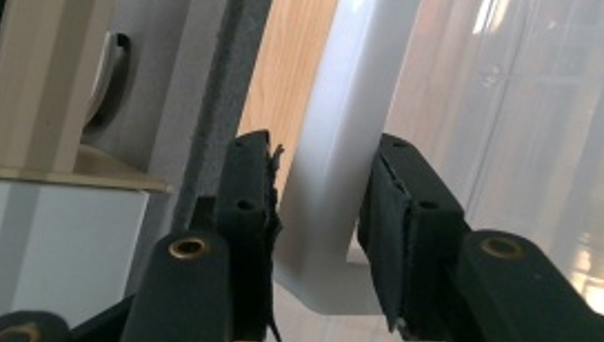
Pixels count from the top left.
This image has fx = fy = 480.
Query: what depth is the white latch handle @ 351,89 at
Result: Approximately 0.09 m
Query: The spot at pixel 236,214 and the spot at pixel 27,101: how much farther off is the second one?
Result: Approximately 1.12 m
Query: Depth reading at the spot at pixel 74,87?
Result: Approximately 1.28 m
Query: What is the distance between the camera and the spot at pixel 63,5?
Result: Approximately 1.20 m
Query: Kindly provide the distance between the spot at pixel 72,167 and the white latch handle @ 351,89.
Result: Approximately 1.41 m
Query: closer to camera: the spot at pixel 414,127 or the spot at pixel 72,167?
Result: The spot at pixel 414,127
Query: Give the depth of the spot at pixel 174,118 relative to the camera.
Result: Approximately 1.59 m
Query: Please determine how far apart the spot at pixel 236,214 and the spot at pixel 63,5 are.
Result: Approximately 1.36 m
